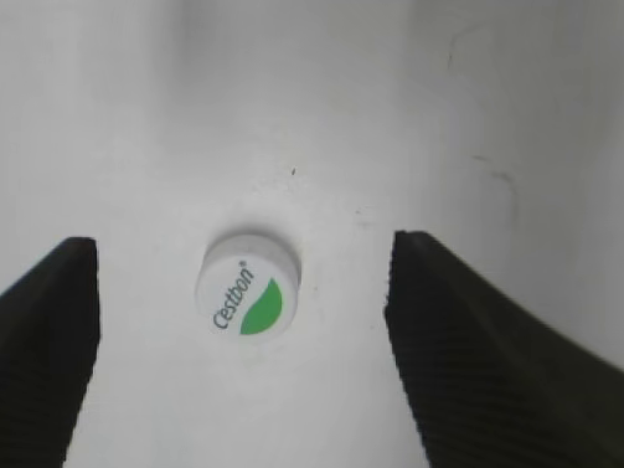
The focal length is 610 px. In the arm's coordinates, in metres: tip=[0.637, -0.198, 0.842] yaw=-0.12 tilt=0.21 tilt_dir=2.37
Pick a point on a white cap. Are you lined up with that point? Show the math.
White cap: pixel (249, 279)
Going straight down, the gripper lands at: (276, 173)
Offset right in the picture ≈ -0.006 m
Offset up in the picture ≈ -0.032 m
Picture right, in the arm's axes = (cos(yaw), sin(yaw)) = (cos(-0.12), sin(-0.12)) = (0.993, -0.120)
Picture up, in the arm's axes = (-sin(yaw), cos(yaw)) = (0.120, 0.993)
Move = offset right * picture right + offset up * picture up = -0.006 * (0.993, -0.120) + (-0.032) * (0.120, 0.993) = (-0.010, -0.031) m
Goal = tip + move = (0.637, -0.198) + (-0.010, -0.031) = (0.627, -0.229) m
Length of the move = sqrt((-0.010)^2 + (-0.031)^2) = 0.033 m
Lined up (within 0.02 m)? 0.033 >= 0.02, so no
